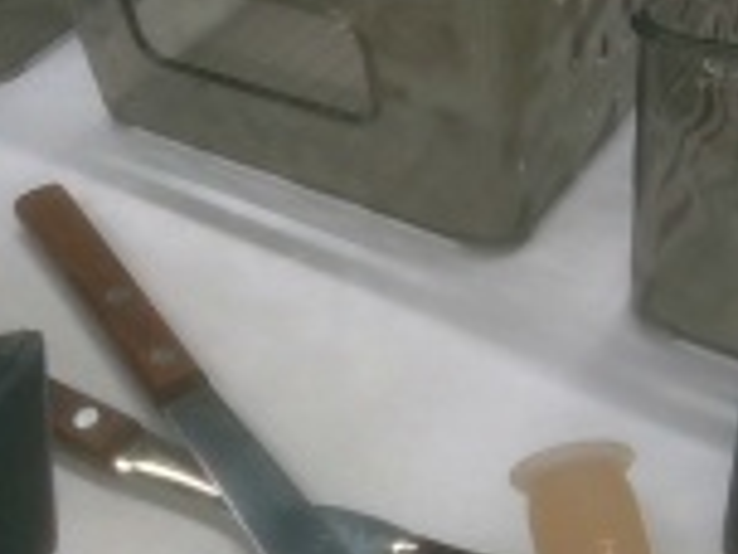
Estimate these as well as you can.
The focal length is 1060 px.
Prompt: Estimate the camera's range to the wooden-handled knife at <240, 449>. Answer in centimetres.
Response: 22.4 centimetres.

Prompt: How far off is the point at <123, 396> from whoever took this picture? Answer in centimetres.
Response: 25.1 centimetres.

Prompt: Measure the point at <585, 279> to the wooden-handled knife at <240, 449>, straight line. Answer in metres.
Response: 0.094 metres.

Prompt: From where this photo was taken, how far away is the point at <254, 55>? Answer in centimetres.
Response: 29.1 centimetres.

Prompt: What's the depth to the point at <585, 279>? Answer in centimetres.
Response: 26.0 centimetres.

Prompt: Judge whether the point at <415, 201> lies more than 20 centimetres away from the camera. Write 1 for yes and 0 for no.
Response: 1

